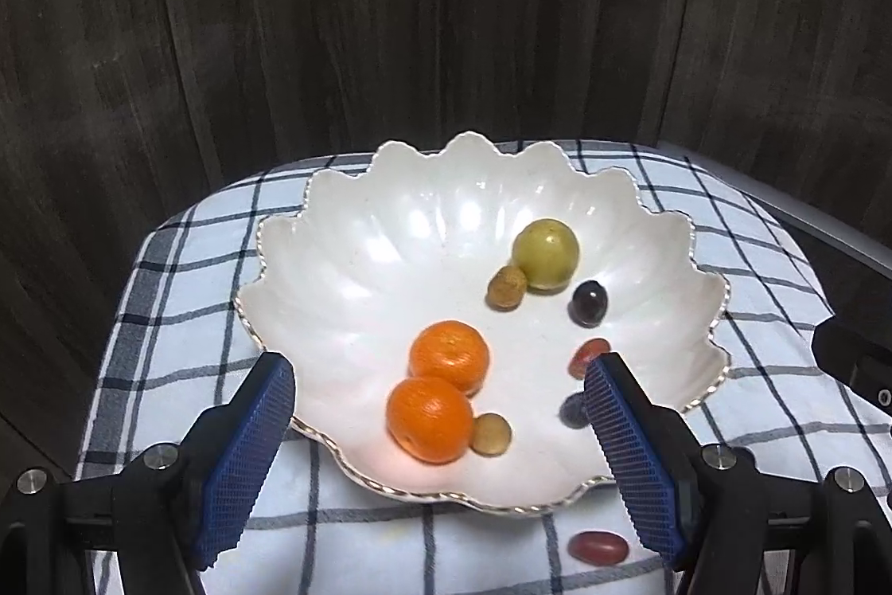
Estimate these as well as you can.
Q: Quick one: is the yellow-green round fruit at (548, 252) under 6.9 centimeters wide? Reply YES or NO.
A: YES
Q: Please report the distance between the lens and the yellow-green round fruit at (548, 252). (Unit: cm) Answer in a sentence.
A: Relative to the camera, the yellow-green round fruit at (548, 252) sits at a depth of 31.4 centimeters.
